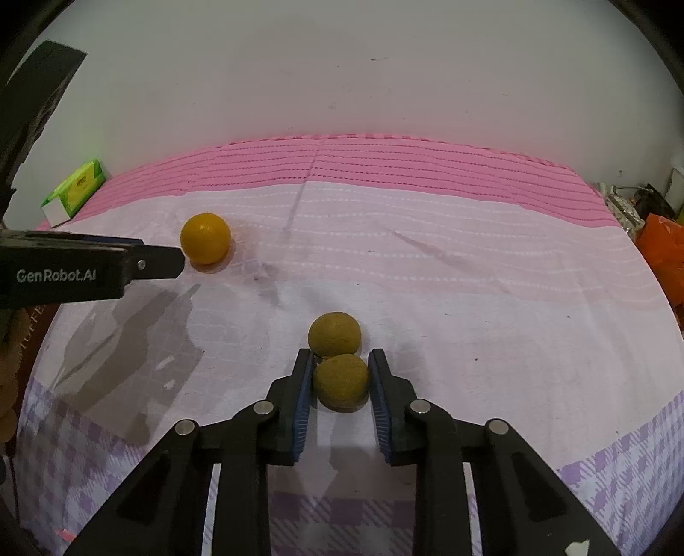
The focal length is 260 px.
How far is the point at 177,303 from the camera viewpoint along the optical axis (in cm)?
15.2

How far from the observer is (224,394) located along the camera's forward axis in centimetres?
11.6

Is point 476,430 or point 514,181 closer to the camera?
point 476,430

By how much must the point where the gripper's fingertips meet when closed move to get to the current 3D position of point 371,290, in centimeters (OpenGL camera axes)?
(1.7, 3.7, -2.8)

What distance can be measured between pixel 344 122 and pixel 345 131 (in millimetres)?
15

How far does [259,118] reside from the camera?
30.9 centimetres

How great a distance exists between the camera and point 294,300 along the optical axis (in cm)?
15.1

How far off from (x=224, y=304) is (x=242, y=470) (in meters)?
0.117

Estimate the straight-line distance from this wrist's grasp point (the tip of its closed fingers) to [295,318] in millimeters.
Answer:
37

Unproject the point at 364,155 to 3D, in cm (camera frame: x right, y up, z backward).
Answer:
(2.9, 16.1, -28.5)

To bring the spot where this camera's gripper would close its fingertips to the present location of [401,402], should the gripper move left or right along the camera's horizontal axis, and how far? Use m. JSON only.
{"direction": "right", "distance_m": 0.019}

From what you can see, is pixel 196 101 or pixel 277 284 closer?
pixel 277 284

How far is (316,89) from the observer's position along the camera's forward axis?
0.919ft

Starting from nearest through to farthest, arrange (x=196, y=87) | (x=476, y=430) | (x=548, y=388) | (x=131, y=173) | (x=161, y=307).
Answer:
(x=476, y=430) → (x=548, y=388) → (x=161, y=307) → (x=196, y=87) → (x=131, y=173)

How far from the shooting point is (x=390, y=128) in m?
0.320

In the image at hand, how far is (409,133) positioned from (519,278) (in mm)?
272

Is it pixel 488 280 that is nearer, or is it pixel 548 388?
pixel 548 388

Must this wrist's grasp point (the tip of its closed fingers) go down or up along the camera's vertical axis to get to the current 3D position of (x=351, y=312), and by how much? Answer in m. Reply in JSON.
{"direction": "up", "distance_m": 0.024}

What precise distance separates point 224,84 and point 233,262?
30.2 cm

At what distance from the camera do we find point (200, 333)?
0.454 ft

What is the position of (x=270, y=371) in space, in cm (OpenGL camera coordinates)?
(-3.5, -4.1, -12.4)

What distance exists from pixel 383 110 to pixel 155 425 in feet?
1.345

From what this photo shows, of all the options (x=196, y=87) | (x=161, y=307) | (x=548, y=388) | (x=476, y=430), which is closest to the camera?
(x=476, y=430)

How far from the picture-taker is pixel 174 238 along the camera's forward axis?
0.196m

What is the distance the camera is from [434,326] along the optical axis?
0.463 feet

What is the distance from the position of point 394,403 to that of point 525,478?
2.00 inches

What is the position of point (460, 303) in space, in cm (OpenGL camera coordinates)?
(7.4, -0.8, -15.1)
